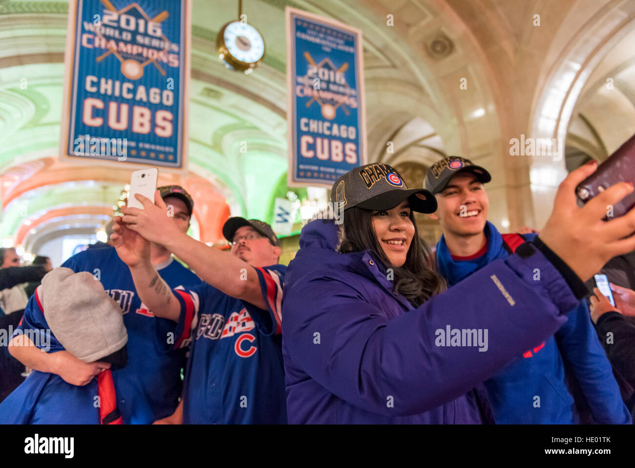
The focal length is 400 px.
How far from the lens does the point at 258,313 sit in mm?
2064

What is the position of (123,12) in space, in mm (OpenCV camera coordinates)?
(-2195, -2496, 4504)

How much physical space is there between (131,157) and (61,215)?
25.3 m

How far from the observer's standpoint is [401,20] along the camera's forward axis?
7961mm

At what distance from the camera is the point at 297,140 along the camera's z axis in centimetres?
518

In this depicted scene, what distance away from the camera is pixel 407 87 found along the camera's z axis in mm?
9312

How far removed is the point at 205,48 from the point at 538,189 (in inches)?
335

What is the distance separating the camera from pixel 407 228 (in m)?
1.44

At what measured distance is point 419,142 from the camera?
499 inches

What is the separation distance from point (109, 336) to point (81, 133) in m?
3.03

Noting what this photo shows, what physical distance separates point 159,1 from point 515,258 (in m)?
5.38

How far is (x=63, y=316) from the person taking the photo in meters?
1.62

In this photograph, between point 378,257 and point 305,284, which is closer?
point 305,284

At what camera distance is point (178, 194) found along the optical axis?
260 cm

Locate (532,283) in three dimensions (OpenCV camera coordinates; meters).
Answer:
(0.40, 0.09, 0.74)

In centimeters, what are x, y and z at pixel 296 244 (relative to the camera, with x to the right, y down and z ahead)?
(-69, 33, 1288)

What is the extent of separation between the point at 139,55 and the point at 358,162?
296 centimetres

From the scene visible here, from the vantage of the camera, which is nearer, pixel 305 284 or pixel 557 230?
pixel 557 230

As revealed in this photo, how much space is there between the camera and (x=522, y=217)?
23.6ft

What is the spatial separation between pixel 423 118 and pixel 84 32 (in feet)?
23.2

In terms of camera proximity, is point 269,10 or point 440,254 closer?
point 440,254

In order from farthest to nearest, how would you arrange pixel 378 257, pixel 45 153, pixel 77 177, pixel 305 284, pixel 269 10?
1. pixel 77 177
2. pixel 45 153
3. pixel 269 10
4. pixel 378 257
5. pixel 305 284

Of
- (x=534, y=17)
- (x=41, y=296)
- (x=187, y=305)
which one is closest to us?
(x=41, y=296)
